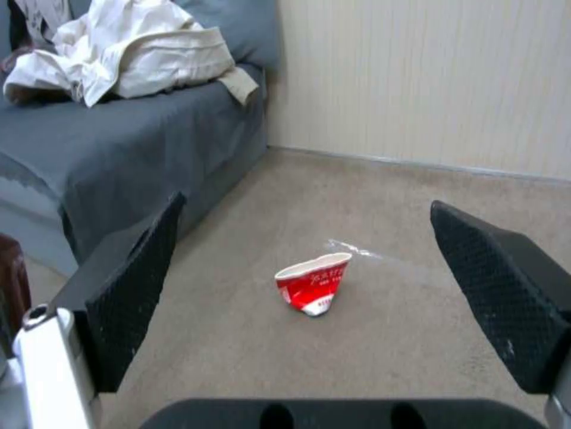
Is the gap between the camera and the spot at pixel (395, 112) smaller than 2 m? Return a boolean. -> true
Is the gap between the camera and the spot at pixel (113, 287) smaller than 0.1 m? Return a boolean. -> true
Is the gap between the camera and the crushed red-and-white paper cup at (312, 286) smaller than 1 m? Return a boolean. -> true
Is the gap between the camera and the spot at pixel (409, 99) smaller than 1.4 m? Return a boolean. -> true
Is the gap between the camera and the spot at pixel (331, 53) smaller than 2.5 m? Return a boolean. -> true
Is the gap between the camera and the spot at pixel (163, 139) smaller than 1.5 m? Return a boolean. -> true
